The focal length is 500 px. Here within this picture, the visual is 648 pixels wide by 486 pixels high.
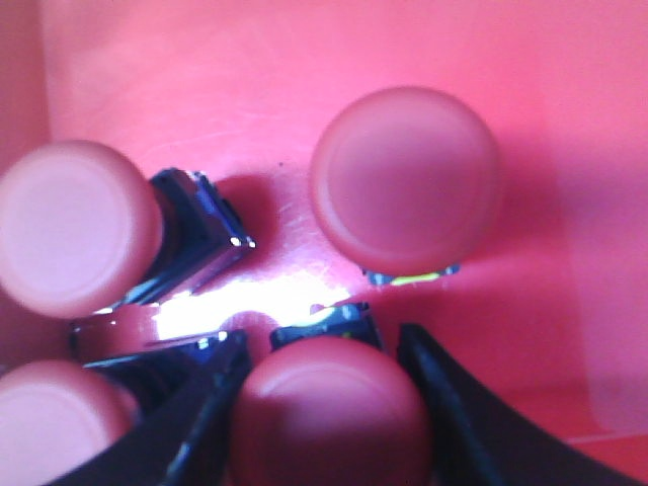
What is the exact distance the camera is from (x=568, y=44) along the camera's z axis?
172 mm

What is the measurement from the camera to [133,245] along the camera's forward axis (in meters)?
0.103

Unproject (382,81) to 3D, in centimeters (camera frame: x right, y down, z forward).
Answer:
(2.2, -5.4, 17.9)

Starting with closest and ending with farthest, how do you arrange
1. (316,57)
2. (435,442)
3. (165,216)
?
(435,442) < (165,216) < (316,57)

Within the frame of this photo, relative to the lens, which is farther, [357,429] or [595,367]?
[595,367]

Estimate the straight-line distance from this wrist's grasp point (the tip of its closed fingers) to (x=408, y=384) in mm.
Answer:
28

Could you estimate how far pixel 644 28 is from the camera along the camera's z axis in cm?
17.0

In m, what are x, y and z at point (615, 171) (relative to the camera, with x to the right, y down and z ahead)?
(0.098, -0.020, 0.167)

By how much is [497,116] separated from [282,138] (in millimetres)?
75

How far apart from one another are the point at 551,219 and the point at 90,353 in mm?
169

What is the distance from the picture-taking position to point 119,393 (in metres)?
0.106

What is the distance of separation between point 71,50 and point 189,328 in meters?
0.117

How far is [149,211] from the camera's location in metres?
0.106

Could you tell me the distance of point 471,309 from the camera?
168 mm

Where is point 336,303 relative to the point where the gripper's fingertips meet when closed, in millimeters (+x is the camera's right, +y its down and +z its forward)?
(3, -7, 57)

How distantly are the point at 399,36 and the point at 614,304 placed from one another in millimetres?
116

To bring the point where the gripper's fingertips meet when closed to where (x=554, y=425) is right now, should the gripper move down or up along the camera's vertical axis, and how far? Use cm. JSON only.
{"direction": "down", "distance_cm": 3.0}

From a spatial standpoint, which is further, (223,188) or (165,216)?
(223,188)

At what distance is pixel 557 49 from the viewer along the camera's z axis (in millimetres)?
173

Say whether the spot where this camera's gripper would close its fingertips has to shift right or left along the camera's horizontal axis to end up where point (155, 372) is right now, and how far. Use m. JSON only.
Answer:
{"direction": "left", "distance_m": 0.045}

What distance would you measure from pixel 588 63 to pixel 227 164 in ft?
0.427

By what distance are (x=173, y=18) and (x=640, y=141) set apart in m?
0.171

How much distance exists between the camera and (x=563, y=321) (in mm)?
164

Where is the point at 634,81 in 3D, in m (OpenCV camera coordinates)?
(0.105, -0.050, 0.169)

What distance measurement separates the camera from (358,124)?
0.099m

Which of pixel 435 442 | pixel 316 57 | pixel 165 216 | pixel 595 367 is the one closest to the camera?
pixel 435 442

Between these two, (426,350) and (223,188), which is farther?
(223,188)
